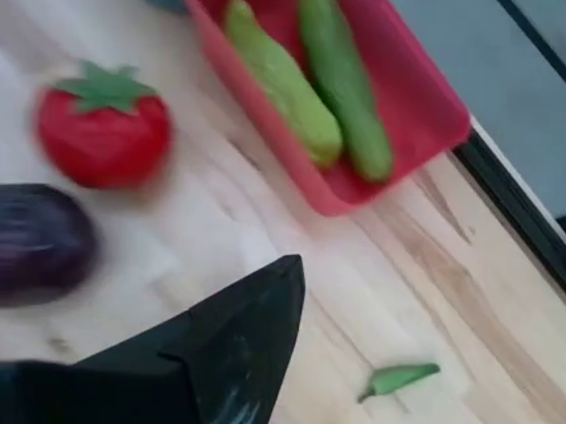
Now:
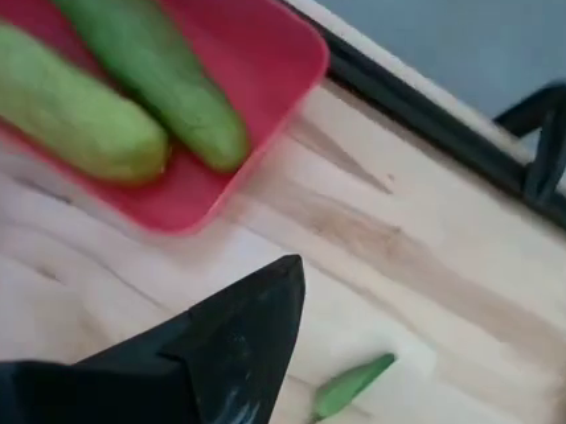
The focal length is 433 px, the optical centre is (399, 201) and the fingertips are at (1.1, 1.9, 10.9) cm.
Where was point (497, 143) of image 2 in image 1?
[558, 233]
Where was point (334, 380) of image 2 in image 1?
[388, 368]
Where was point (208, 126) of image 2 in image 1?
[372, 147]
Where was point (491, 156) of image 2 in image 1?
[551, 241]
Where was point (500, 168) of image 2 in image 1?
[555, 253]
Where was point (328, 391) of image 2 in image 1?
[382, 375]
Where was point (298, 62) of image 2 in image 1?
[444, 130]
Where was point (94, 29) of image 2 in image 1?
[323, 62]
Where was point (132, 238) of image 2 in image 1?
[288, 208]
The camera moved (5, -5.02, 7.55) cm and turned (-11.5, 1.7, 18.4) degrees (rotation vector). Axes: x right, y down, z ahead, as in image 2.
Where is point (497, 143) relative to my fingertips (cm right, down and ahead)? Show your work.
Match in image 1: (558, 233)
Lens distortion: small
Corrected for the turn = (558, 233) rotated by (11.5, -1.7, -18.4) degrees = (534, 97)
Disparity in y = 97 - 143 = -46 px
Pixels from centre = 97 - 201 = -104 px
Depth = (focal length * move down - pixels from centre * move ahead) / disparity = (433 * (-5.02) - (-104) * 7.55) / (-46) = (-2173.66 - (-785.2)) / (-46) = -1388.46 / (-46) = 30.2 cm
Right of the camera = (x - centre x) * depth / focal length = (497 - 399) * 30.2 / 433 = 6.8 cm
Down from the camera = (y - centre y) * depth / focal length = (143 - 201) * 30.2 / 433 = -4.0 cm
Offset = (right, down, depth) - fingertips = (6.8, -4.0, 30.2) - (1.1, 1.9, 10.9) = (5.7, -5.9, 19.3) cm
Is that point where the fingertips would close? no
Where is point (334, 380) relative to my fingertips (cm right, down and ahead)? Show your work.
Match in image 1: (388, 368)
Lens distortion: small
Corrected for the turn = (388, 368) rotated by (11.5, -1.7, -18.4) degrees = (413, 273)
Disparity in y = 273 - 380 = -107 px
Pixels from centre = 273 - 201 = 72 px
Depth = (focal length * move down - pixels from centre * move ahead) / disparity = (433 * (-5.02) - 72 * 7.55) / (-107) = (-2173.66 - 543.6) / (-107) = -2717.26 / (-107) = 25.4 cm
Right of the camera = (x - centre x) * depth / focal length = (334 - 399) * 25.4 / 433 = -3.8 cm
Down from the camera = (y - centre y) * depth / focal length = (380 - 201) * 25.4 / 433 = 10.5 cm
Offset = (right, down, depth) - fingertips = (-3.8, 10.5, 25.4) - (1.1, 1.9, 10.9) = (-4.9, 8.6, 14.5) cm
Is that point where the fingertips would close? no
